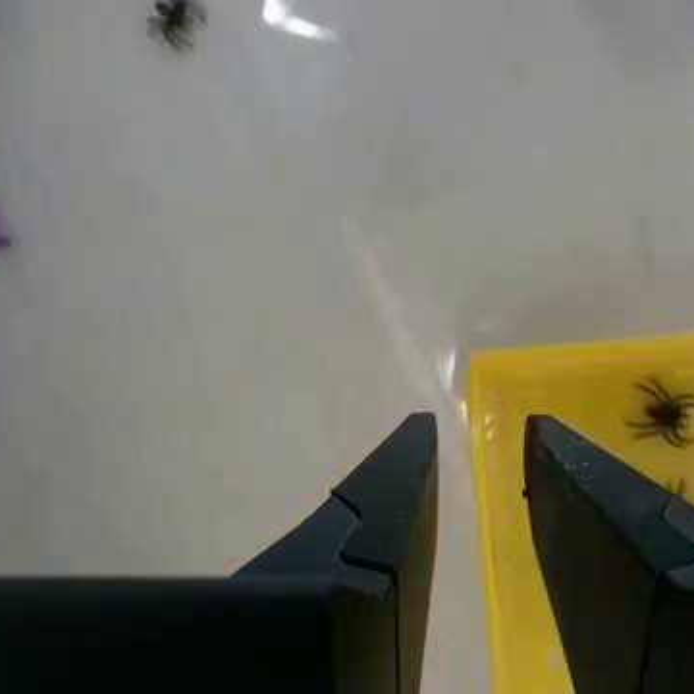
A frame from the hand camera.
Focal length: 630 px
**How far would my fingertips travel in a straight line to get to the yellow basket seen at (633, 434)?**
18.5 centimeters

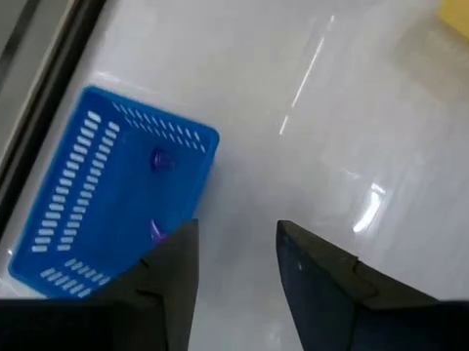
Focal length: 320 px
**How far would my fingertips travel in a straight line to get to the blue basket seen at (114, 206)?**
19.0 centimeters

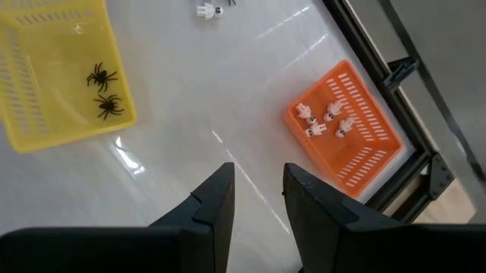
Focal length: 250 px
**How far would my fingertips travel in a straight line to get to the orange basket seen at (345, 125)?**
30.0 centimeters

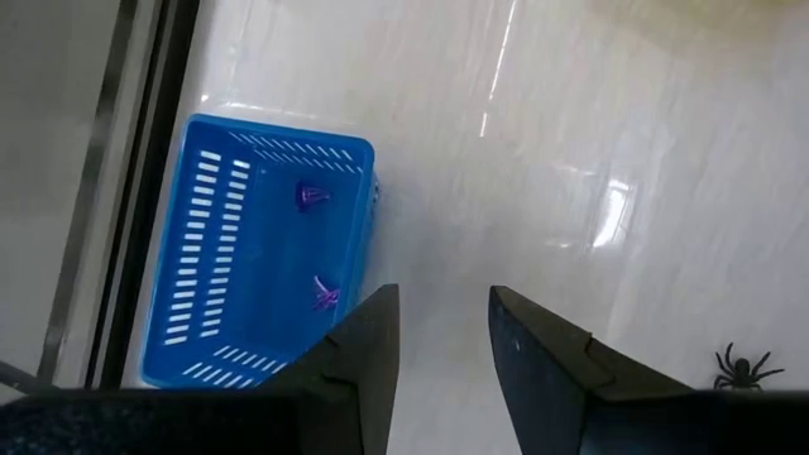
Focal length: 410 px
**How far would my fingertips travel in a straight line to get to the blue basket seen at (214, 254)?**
19.7 centimeters

